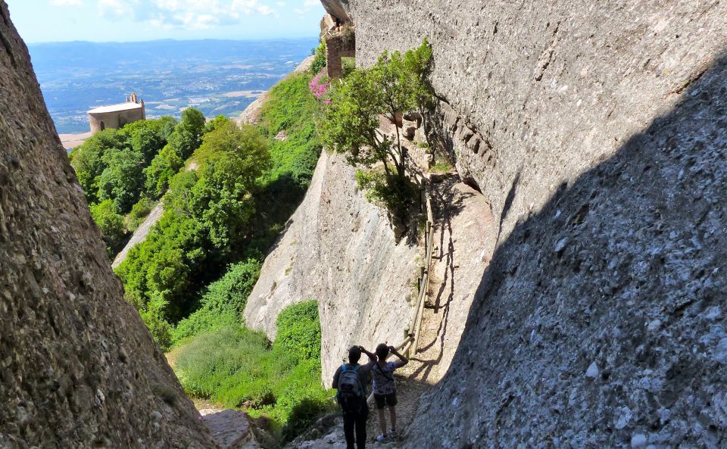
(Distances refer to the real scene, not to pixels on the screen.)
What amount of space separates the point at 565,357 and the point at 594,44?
4.51m

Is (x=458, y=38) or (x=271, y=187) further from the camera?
(x=271, y=187)

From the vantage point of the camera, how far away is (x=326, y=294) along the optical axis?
19.6 metres

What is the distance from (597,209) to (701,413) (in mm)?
2620

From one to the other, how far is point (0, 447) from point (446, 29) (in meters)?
12.3

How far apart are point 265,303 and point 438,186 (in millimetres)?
12342

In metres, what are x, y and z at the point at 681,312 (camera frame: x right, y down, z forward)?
(2.28, 0.63, 4.17)

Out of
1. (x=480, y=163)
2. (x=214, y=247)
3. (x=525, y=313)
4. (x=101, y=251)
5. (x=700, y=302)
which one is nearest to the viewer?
(x=700, y=302)

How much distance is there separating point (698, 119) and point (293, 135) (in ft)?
107

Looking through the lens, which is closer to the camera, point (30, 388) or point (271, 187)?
point (30, 388)

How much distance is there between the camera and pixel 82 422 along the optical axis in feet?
14.7

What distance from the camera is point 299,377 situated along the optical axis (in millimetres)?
18312

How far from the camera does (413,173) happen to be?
50.9 ft

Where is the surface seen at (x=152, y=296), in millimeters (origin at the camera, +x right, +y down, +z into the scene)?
(-10141, 3459, 28000)

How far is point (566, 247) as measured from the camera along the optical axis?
5938 mm

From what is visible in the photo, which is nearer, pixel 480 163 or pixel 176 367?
pixel 480 163

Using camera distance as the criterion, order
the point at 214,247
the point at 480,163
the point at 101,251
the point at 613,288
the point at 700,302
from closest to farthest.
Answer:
the point at 700,302 < the point at 613,288 < the point at 101,251 < the point at 480,163 < the point at 214,247

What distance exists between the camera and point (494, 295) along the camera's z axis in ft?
24.6

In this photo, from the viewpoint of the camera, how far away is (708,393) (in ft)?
11.9

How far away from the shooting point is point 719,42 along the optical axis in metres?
5.76

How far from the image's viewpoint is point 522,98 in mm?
9547

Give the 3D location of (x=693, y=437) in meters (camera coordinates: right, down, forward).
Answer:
(2.01, 1.30, 3.55)

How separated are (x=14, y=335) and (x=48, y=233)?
4.95 ft
